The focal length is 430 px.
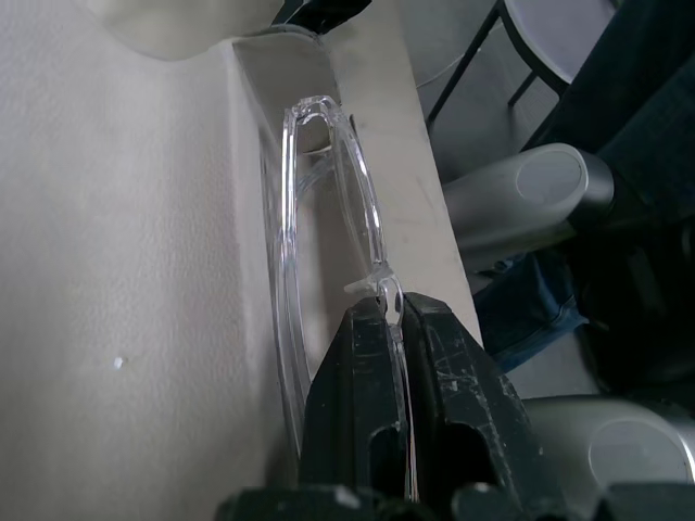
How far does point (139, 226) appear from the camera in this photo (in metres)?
0.098

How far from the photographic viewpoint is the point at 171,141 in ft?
0.380

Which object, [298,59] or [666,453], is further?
[666,453]

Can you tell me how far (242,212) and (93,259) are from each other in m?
0.037

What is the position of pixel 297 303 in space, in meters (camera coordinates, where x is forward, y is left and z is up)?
(0.106, 0.012, -0.010)

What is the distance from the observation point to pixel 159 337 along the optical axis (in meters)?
0.086

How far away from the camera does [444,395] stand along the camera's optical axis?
0.064 meters

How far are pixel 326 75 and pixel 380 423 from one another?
110 millimetres

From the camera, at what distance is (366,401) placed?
0.064 m

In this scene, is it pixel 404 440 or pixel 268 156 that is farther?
pixel 268 156

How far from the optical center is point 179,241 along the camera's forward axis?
0.101 metres

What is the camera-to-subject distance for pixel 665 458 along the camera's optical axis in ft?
0.884

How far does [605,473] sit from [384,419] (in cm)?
30.1

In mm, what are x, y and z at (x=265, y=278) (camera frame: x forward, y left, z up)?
(107, 20, -4)

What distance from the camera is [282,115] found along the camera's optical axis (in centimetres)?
13.2

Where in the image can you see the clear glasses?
(326, 207)

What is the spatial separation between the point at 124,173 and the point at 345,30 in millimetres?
131
